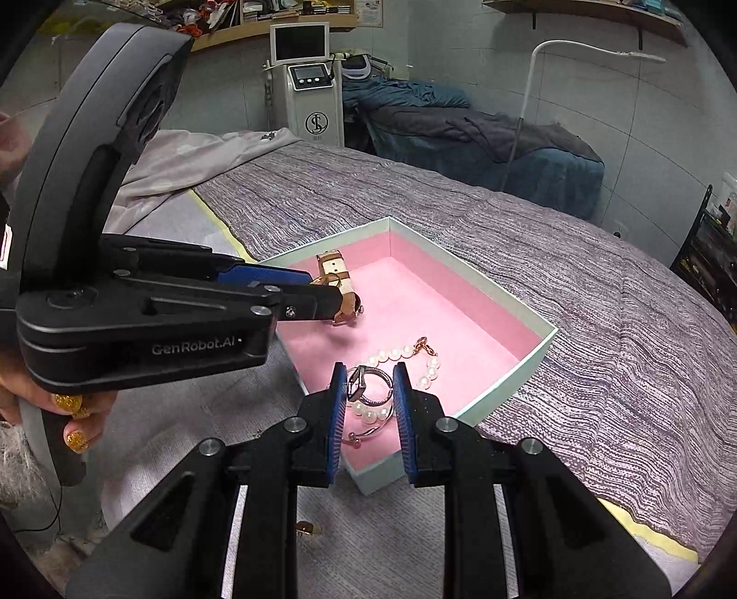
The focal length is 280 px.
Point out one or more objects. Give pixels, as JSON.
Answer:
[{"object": "watch", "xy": [341, 281]}, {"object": "pearl bracelet", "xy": [395, 355]}, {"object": "silver ring", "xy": [365, 390]}]

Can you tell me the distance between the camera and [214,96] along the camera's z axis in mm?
1339

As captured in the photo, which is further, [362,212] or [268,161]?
[268,161]

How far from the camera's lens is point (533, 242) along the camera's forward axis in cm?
31.9

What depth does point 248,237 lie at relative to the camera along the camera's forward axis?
35.5 cm

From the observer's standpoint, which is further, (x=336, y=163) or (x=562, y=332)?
(x=336, y=163)

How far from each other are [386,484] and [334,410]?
0.087m

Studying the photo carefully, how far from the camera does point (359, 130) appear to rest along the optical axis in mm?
1722

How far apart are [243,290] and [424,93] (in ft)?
6.344

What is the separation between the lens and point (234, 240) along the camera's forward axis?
1.166 ft

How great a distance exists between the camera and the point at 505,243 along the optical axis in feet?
1.045

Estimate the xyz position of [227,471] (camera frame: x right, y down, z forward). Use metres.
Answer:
(-0.038, 0.047, 0.059)

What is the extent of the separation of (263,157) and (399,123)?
3.103ft

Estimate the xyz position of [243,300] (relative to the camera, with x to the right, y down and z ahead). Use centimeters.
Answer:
(-4.3, 0.1, 9.1)

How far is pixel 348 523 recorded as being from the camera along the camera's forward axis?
121 millimetres

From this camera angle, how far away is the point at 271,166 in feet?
1.877

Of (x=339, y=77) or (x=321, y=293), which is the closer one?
(x=321, y=293)

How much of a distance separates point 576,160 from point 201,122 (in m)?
2.109
